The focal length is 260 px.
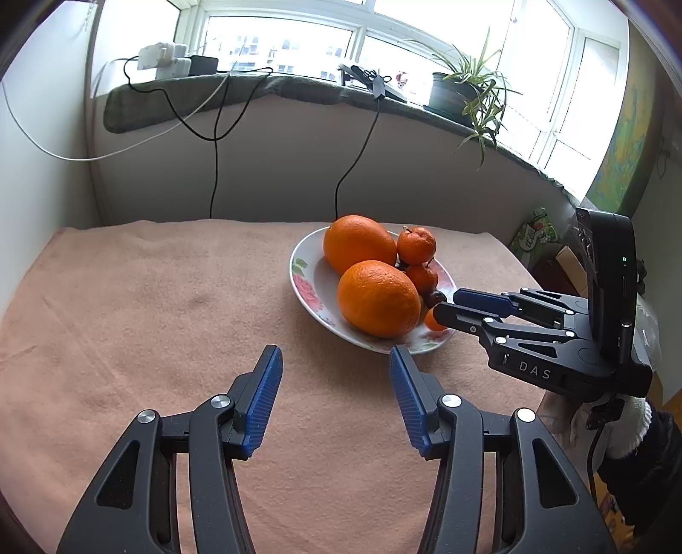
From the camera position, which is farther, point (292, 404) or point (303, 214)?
point (303, 214)

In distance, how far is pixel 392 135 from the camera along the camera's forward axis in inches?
16.97

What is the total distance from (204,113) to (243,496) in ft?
1.549

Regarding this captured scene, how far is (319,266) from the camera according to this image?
269mm

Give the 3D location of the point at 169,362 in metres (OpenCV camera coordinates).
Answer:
(-0.133, 0.062, 0.171)

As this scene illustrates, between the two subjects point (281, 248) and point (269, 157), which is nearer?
point (281, 248)

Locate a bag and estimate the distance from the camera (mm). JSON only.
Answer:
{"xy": [533, 235], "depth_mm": 689}

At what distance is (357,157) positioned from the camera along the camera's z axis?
0.444 metres

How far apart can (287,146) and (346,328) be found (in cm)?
33.7

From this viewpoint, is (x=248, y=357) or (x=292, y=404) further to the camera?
(x=248, y=357)

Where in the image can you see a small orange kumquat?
(432, 321)

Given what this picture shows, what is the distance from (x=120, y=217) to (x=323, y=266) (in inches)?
17.22

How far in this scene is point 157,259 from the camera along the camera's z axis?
0.241 metres

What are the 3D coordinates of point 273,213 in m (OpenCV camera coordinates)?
(-0.118, -0.133, 0.473)

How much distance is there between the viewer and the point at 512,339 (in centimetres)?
12.8

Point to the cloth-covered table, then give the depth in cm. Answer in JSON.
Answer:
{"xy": [149, 298], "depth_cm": 20.6}

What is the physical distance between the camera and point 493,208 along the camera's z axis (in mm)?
640

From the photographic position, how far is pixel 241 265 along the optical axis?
0.267m

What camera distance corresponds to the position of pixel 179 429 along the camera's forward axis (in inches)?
2.44

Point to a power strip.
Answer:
[164, 64]

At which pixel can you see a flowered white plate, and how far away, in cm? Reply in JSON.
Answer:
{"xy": [309, 294], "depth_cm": 22.7}

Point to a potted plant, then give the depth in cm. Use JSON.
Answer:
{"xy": [465, 94], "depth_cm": 41.4}

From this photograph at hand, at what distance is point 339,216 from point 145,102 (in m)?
0.436
